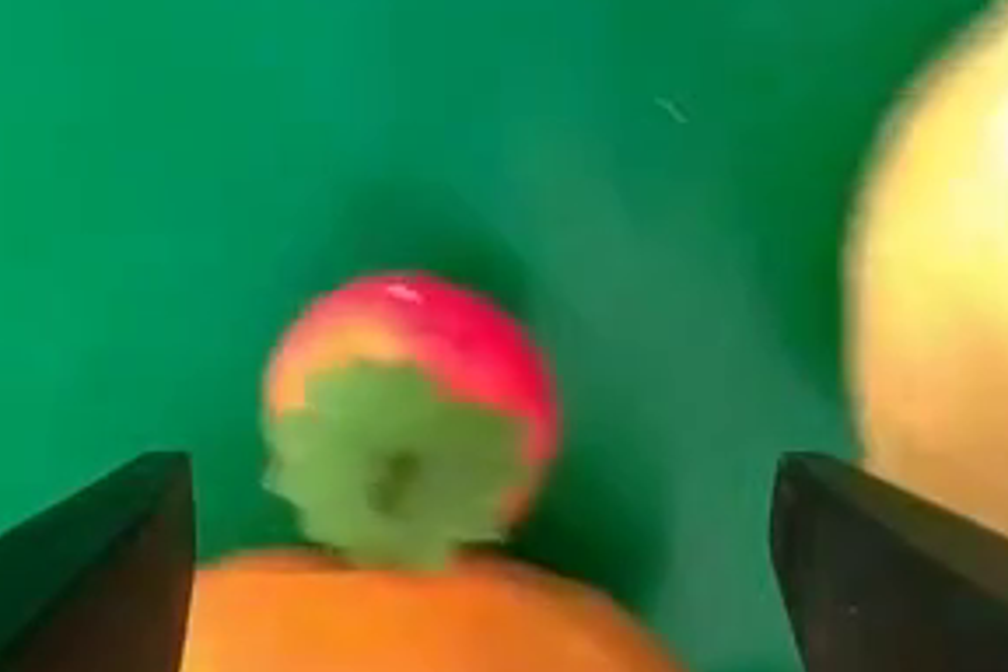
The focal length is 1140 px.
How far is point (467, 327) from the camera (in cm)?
12.2
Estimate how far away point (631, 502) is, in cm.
16.8
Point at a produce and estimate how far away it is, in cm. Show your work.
Pixel: (407, 376)
Endpoints: (267, 420), (558, 420)
Size in pixels = 558 - 267 = 291 px
Physical size ≈ 3.2 cm
Distance from the camera = focal length * physical size / size in pixels = 1140 * 3.2 / 291 = 12.5 cm
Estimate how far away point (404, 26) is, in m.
0.135
